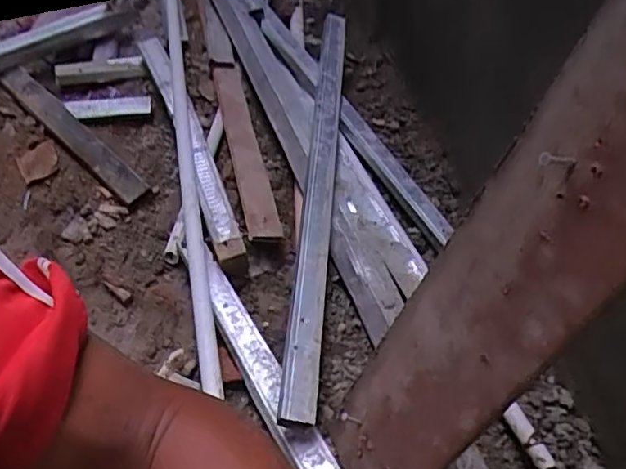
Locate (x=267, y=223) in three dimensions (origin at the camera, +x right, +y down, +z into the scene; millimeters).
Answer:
(-47, -11, 642)

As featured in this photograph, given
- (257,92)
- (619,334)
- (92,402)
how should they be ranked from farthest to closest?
(257,92), (619,334), (92,402)

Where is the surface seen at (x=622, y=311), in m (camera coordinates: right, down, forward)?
(0.240, 0.060, 0.481)

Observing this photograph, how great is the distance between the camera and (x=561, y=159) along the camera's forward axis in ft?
0.949

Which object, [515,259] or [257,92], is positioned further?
[257,92]

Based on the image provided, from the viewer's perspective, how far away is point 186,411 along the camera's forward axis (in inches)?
11.54

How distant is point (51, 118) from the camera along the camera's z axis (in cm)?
77.6

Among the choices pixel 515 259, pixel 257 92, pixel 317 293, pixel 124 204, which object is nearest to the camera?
pixel 515 259

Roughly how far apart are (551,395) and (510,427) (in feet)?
0.183

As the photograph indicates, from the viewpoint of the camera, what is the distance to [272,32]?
0.839 m

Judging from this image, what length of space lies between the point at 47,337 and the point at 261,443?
10.7 cm

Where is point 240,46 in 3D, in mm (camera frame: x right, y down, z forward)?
(-99, -257, 849)

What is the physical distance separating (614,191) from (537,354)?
0.306 feet

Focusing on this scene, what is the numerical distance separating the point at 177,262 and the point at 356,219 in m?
0.195

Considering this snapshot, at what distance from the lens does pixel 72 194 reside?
71.6cm

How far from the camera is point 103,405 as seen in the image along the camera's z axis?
0.268m

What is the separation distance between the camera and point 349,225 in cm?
63.7

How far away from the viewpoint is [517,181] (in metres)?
0.317

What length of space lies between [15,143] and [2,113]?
6.5 cm

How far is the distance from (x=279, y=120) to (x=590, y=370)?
431 mm

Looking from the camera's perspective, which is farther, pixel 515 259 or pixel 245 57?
pixel 245 57

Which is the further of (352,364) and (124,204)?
(124,204)

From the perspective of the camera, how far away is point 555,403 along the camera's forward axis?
554 millimetres
